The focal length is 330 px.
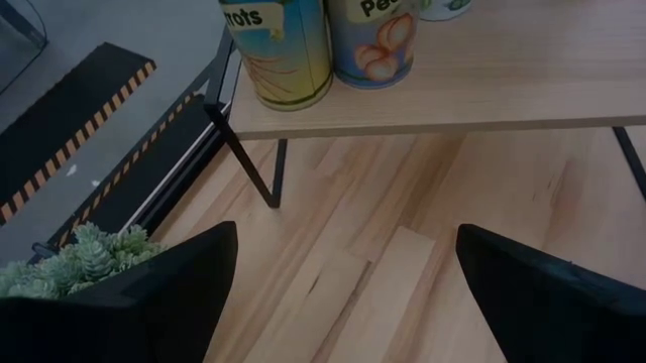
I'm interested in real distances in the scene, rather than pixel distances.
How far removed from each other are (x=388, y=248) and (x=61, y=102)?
2.131 metres

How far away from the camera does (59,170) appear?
1.550 meters

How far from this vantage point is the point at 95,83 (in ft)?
5.929

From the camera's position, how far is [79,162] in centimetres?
155.7

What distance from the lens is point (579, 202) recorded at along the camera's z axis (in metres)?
0.344

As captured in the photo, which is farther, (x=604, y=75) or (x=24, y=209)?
(x=24, y=209)

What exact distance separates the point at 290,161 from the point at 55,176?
5.490ft

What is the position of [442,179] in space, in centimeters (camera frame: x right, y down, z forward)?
(13.5, -0.5, 37.6)

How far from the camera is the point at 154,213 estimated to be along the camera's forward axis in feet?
1.280

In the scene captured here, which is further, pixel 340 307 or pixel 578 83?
pixel 340 307

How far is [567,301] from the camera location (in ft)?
0.217

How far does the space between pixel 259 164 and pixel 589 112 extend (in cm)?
33.2

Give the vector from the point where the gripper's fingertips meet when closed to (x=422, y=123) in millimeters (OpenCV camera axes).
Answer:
(62, -64, 131)

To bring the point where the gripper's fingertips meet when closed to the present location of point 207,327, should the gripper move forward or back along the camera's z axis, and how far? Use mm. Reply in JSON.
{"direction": "back", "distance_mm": 26}

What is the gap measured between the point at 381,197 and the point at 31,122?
213.3cm

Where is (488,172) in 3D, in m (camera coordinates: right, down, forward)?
(0.187, -0.013, 0.373)

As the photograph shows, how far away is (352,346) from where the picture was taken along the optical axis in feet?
1.017

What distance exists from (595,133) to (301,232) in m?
0.361

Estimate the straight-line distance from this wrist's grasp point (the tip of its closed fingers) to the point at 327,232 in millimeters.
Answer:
259

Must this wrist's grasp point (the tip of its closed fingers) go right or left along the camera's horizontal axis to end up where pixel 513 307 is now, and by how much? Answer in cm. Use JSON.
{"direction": "right", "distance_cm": 3.7}

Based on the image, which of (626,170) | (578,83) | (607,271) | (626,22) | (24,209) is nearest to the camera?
(578,83)

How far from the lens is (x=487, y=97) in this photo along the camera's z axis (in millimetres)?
243

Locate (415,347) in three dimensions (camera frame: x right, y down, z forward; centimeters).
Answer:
(8.4, 15.2, 30.2)

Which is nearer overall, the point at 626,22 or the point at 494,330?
the point at 494,330

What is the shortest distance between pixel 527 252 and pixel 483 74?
212mm

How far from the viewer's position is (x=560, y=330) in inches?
2.67

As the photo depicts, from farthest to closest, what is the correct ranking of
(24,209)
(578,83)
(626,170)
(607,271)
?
1. (24,209)
2. (626,170)
3. (607,271)
4. (578,83)
